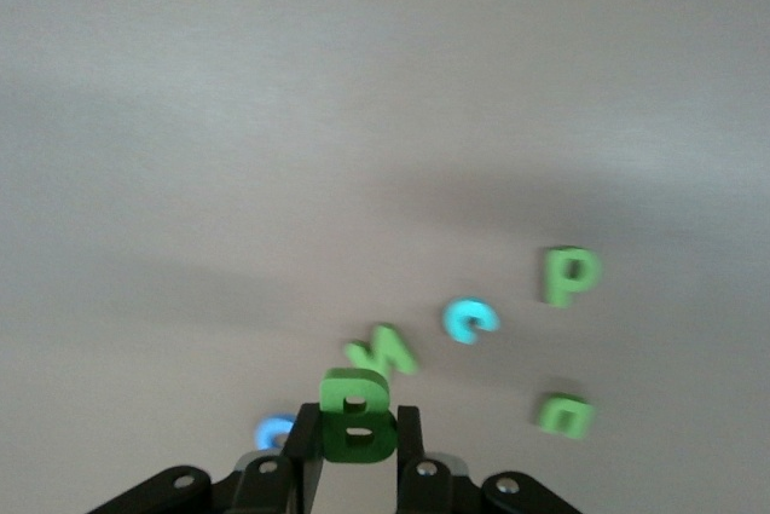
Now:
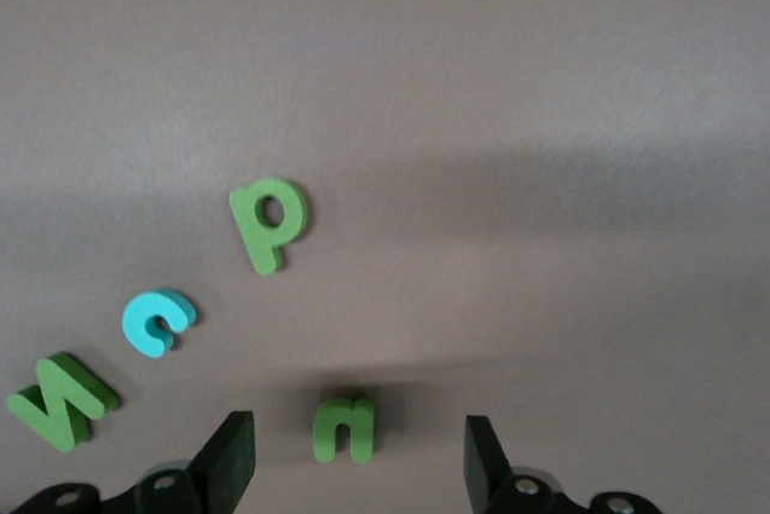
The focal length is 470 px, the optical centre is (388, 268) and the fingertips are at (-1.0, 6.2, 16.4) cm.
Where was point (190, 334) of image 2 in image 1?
[491, 333]
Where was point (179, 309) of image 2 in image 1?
[491, 316]
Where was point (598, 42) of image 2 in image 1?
out of view
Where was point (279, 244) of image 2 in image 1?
[572, 291]
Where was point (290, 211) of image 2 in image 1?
[594, 274]
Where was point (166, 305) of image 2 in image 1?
[482, 312]
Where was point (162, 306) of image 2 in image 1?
[480, 312]
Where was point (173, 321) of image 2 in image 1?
[484, 323]
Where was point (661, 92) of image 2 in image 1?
out of view
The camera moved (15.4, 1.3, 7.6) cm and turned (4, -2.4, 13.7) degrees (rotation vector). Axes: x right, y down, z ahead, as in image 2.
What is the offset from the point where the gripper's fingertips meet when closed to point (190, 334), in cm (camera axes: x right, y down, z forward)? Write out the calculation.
Same point in image 1: (491, 333)
Lens distortion: small
Corrected for the turn = (491, 333) rotated by (-4, 2.4, -13.7) degrees = (530, 338)
Shift in x = 530 − 190 = 340 px
Pixels from centre = 530 − 388 = 142 px
Depth = (focal length × move right − pixels from centre × move ahead) ÷ shift = (470 × 15.4 − 142 × 7.6) ÷ 340 = (7238 − 1079.2) ÷ 340 = 6158.8 ÷ 340 = 18.1 cm
Right of the camera = (x − centre x) × depth ÷ focal length = (190 − 388) × 18.1 ÷ 470 = -7.6 cm
Down from the camera = (y − centre y) × depth ÷ focal length = (334 − 268) × 18.1 ÷ 470 = 2.5 cm
From the fingertips = (right, down, depth) − fingertips = (-7.6, 2.5, 18.1) − (-1.0, 6.2, 16.4) = (-6.6, -3.7, 1.7) cm
If I closed now, would that point be between the fingertips? no
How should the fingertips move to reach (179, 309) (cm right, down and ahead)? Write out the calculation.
Same point in image 1: (491, 316)
Lens distortion: small
Corrected for the turn = (491, 316) rotated by (-4, 2.4, -13.7) degrees = (525, 321)
Shift in x = 525 − 179 = 346 px
Pixels from centre = 525 − 388 = 137 px
Depth = (focal length × move right − pixels from centre × move ahead) ÷ shift = (470 × 15.4 − 137 × 7.6) ÷ 346 = (7238 − 1041.2) ÷ 346 = 6196.8 ÷ 346 = 17.9 cm
Right of the camera = (x − centre x) × depth ÷ focal length = (179 − 388) × 17.9 ÷ 470 = -8.0 cm
Down from the camera = (y − centre y) × depth ÷ focal length = (309 − 268) × 17.9 ÷ 470 = 1.6 cm
From the fingertips = (right, down, depth) − fingertips = (-8.0, 1.6, 17.9) − (-1.0, 6.2, 16.4) = (-7.0, -4.6, 1.5) cm
If I closed now, would that point be between the fingertips? no
